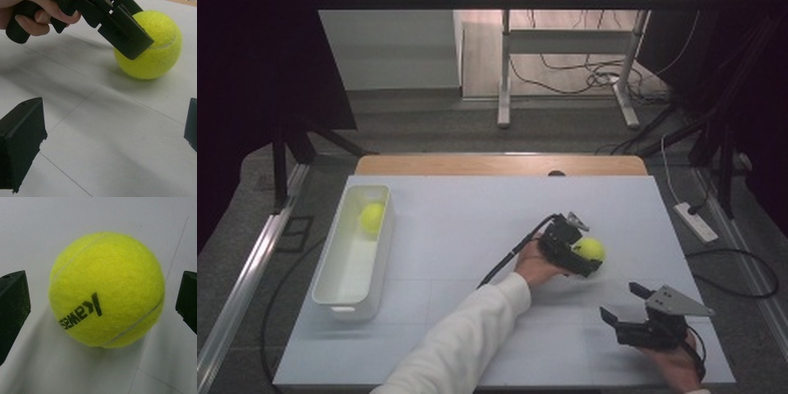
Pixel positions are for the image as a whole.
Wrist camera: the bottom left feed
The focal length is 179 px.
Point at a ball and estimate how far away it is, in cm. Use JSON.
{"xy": [107, 290], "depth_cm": 7.6}
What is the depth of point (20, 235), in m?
0.155
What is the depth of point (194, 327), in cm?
8.3
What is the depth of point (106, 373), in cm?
11.7
